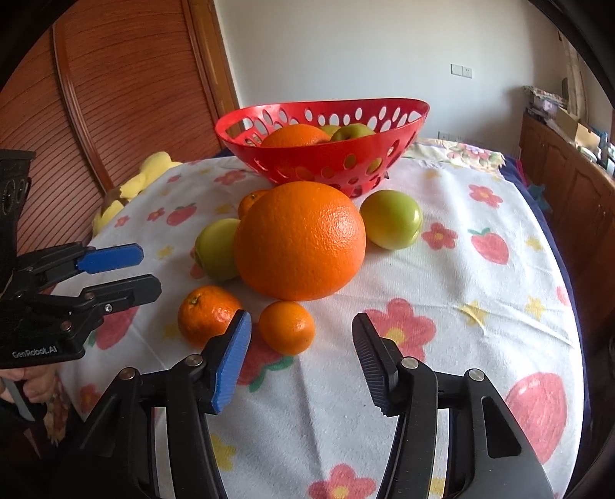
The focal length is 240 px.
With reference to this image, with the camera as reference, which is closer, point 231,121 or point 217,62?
point 231,121

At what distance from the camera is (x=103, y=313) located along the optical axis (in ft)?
0.31

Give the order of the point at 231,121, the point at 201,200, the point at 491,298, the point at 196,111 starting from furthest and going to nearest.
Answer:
the point at 196,111 > the point at 201,200 > the point at 231,121 > the point at 491,298

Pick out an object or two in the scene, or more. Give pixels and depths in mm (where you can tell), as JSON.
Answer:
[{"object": "smallest tangerine", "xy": [286, 326], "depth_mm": 132}, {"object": "wooden door", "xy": [115, 96]}, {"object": "yellow plush toy", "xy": [135, 184], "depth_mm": 545}, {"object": "red perforated basket", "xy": [327, 161], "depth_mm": 177}]

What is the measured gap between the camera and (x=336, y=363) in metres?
0.14

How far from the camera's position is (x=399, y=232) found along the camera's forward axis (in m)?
0.17

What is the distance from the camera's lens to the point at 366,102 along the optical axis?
29.4cm

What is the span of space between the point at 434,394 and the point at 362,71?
197.7 centimetres

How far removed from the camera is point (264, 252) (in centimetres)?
12.7

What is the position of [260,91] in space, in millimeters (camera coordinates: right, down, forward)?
(-365, -1450, 1729)

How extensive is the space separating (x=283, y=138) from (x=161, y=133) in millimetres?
888

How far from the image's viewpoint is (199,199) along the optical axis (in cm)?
32.1

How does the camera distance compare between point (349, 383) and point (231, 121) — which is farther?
point (231, 121)

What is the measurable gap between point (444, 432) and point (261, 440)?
4.25 inches

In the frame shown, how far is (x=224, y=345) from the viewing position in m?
0.08

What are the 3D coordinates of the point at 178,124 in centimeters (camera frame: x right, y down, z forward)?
(-55.7, -58.8, 84.8)

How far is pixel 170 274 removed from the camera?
0.22m

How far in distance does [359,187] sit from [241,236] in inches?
5.78
